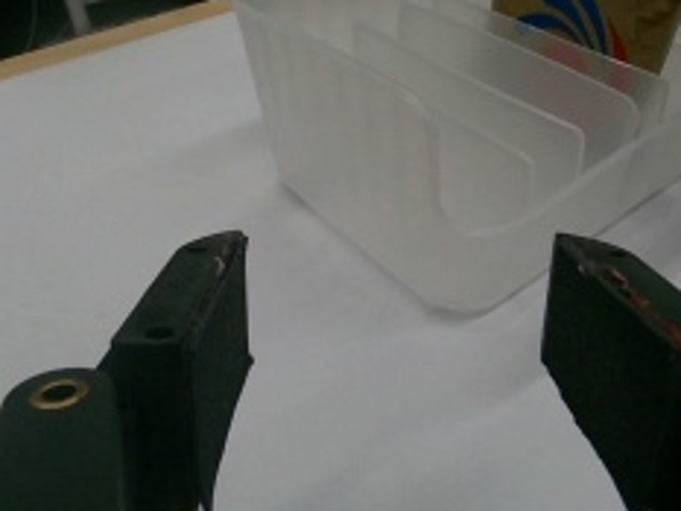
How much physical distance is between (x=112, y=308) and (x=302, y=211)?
9.2cm

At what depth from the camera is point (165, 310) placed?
0.262ft

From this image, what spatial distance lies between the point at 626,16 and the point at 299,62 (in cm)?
13.4

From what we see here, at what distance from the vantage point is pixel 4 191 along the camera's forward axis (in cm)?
30.9

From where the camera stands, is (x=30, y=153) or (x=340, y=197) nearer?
(x=340, y=197)

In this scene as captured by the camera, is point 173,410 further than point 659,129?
No

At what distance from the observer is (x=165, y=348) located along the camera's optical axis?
0.238 ft

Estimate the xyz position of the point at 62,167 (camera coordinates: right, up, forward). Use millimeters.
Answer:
(-142, 45, 322)

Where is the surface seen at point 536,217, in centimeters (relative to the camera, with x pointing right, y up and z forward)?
(6.5, 1.3, 21.1)

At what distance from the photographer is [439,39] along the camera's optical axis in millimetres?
297

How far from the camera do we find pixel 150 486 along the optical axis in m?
0.08

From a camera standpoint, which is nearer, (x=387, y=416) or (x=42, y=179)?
(x=387, y=416)

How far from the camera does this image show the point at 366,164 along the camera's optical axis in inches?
8.70

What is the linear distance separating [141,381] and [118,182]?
258 millimetres

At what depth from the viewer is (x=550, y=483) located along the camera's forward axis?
19.3 centimetres

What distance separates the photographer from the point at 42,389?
0.230 feet

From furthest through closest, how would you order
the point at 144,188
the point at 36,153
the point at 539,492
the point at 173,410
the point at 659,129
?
the point at 36,153
the point at 144,188
the point at 659,129
the point at 539,492
the point at 173,410

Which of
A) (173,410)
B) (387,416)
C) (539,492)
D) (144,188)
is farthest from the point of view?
(144,188)

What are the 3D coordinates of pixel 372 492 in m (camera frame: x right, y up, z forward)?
(0.010, -0.072, 0.194)

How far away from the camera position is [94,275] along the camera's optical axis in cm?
26.5

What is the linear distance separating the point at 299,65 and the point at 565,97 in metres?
0.11

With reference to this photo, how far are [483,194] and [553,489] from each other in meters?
0.11
